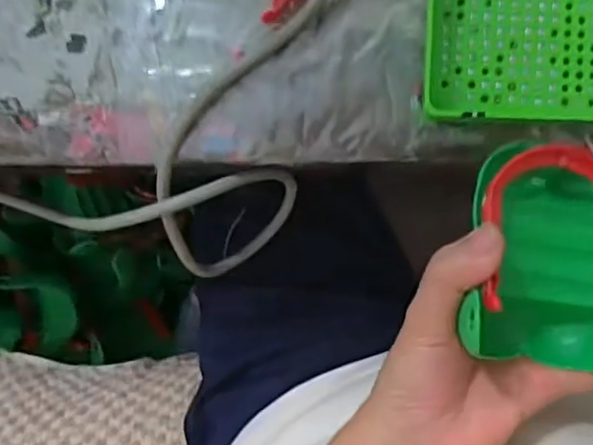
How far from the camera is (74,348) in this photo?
1.899ft

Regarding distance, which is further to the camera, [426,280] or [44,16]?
[44,16]

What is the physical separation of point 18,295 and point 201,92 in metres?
0.392

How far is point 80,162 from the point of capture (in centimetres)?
32.6

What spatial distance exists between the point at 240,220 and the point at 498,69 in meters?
0.231

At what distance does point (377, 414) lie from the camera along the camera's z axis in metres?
0.271

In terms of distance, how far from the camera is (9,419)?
19.63 inches

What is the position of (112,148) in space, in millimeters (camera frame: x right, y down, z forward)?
(-93, -38, 320)

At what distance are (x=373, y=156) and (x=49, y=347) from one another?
0.404 meters

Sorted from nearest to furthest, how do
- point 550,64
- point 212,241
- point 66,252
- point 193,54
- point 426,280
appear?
1. point 426,280
2. point 550,64
3. point 193,54
4. point 212,241
5. point 66,252

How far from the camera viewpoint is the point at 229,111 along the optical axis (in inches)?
12.29

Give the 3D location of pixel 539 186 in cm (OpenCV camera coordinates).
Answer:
(11.6, -1.7, 26.3)

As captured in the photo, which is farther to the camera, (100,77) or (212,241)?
(212,241)

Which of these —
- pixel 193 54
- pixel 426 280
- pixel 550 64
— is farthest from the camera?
pixel 193 54

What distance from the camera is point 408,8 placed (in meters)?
0.299

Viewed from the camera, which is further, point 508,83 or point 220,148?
point 220,148

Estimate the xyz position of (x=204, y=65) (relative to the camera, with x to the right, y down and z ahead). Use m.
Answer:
(-0.046, -0.082, 0.312)

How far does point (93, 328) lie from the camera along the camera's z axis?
567 mm

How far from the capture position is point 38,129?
12.60 inches

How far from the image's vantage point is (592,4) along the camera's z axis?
28.0 cm

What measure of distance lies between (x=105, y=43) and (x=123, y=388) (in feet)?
0.992

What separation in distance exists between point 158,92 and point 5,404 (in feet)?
1.076

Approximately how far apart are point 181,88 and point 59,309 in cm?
33.9
